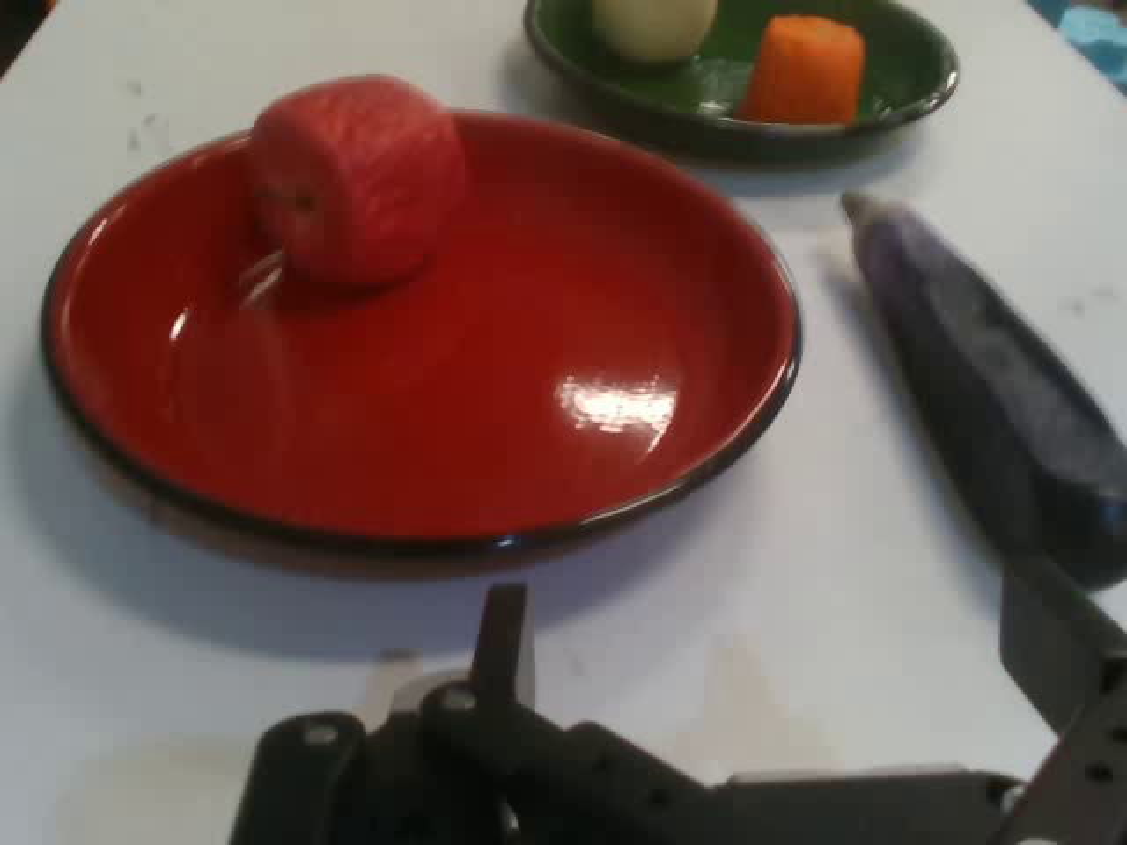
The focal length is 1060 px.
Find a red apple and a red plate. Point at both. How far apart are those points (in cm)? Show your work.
Red apple: at (351, 178), depth ≈ 36.5 cm
Red plate: at (580, 440), depth ≈ 35.2 cm
Gap in the image plane ≈ 11.9 cm
Depth gap = 36.5 − 35.2 = 1.3 cm
Distance = √(gap in the image plane² + depth gap²) = √(11.9² + 1.3²) = 12.0 cm
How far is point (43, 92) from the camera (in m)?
0.50
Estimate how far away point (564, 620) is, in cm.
30.0
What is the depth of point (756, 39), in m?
0.62
